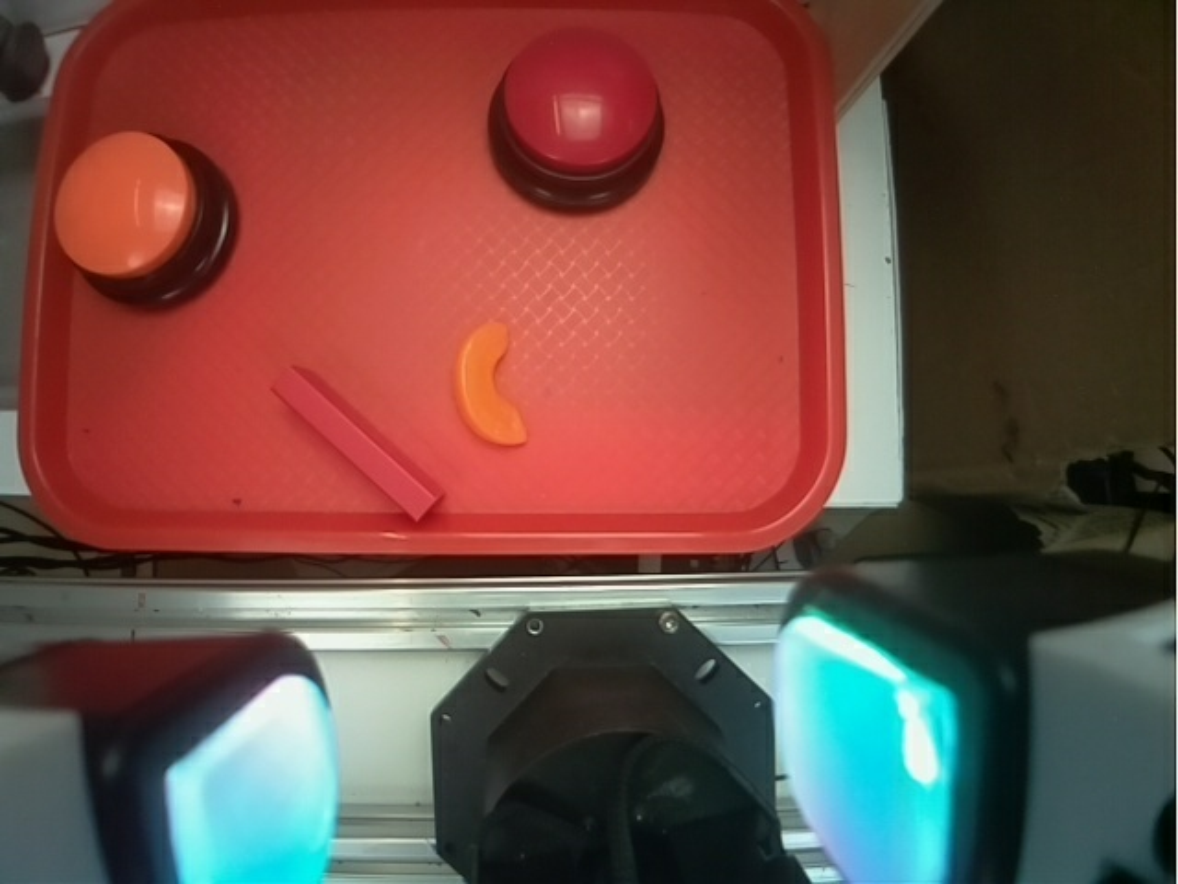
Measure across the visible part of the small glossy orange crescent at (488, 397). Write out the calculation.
True size ≈ 5.6 cm
Edge pixels: (476, 330), (497, 445)
Apparent size = √((497 − 476)² + (445 − 330)²) = 117 px
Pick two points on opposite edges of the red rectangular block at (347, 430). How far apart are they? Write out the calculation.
True size ≈ 9.0 cm
Edge pixels: (284, 372), (432, 508)
Apparent size = √((432 − 284)² + (508 − 372)²) = 201 px
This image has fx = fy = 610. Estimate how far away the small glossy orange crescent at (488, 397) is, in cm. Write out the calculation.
Distance = focal length × true size / apparent size = 610 × 5.6 / 117 = 29.2 cm
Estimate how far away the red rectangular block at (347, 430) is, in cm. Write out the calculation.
Distance = focal length × true size / apparent size = 610 × 9.0 / 201 = 27.3 cm
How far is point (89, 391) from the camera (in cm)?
29.5
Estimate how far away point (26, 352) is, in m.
0.284
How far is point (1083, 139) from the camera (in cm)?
25.0
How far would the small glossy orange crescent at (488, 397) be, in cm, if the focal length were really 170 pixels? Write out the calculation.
Distance = focal length × true size / apparent size = 170 × 5.6 / 117 = 8.1 cm
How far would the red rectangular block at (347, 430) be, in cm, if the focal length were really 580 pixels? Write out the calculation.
Distance = focal length × true size / apparent size = 580 × 9.0 / 201 = 26.0 cm
